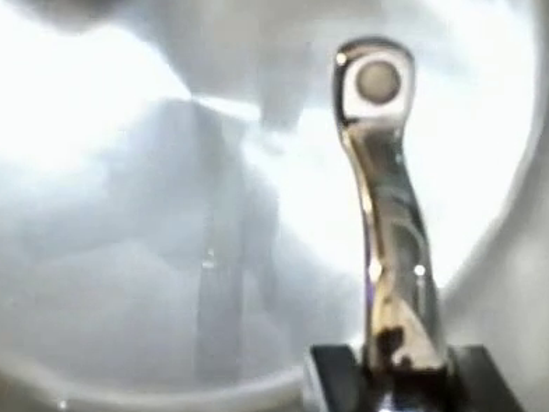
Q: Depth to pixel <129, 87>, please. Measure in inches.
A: 12.4
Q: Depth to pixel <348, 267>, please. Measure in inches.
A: 13.6
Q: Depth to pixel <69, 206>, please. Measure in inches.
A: 12.6
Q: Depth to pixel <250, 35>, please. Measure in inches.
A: 12.5
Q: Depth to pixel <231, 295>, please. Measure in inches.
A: 13.4
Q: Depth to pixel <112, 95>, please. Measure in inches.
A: 12.4
